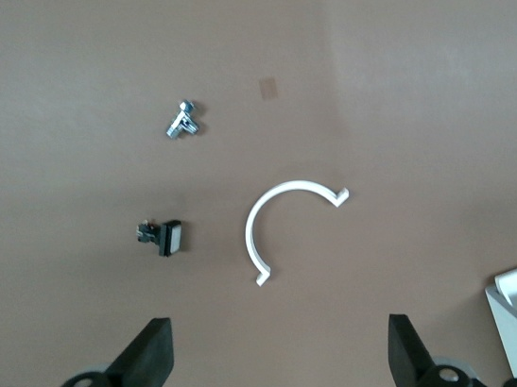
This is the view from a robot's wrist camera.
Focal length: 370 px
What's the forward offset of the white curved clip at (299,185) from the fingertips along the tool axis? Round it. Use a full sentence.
Along the tool axis, the white curved clip at (299,185) sits beyond the tool tip by 39 cm.
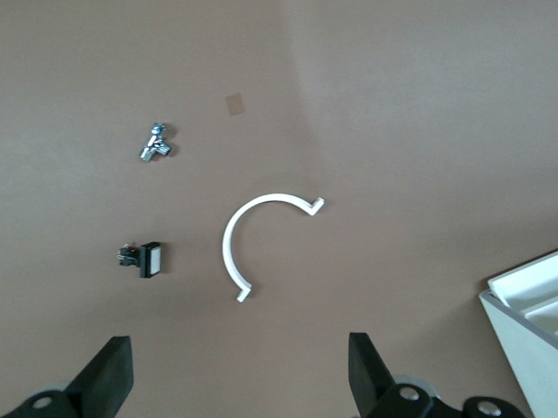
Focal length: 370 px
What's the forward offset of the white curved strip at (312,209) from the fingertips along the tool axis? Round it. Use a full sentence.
Along the tool axis, the white curved strip at (312,209) sits beyond the tool tip by 38 cm.
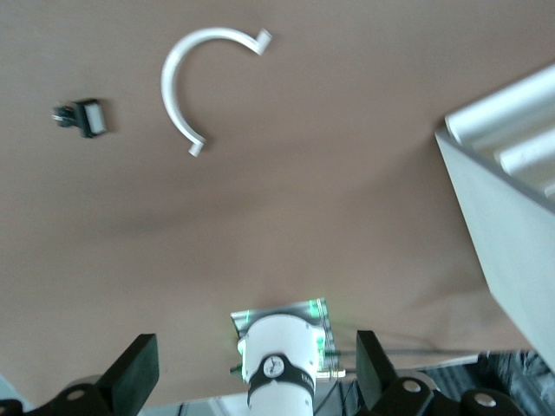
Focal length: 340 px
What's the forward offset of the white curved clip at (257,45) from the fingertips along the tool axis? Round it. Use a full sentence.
Along the tool axis, the white curved clip at (257,45) sits beyond the tool tip by 29 cm.
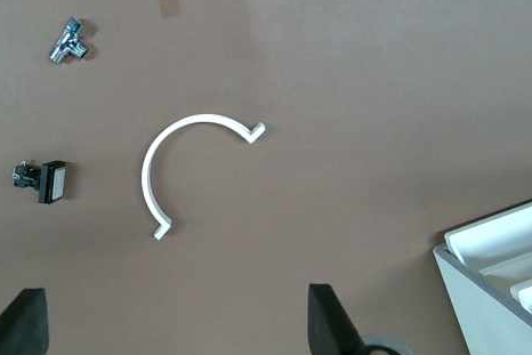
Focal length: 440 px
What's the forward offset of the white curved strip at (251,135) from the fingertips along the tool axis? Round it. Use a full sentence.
Along the tool axis, the white curved strip at (251,135) sits beyond the tool tip by 39 cm.
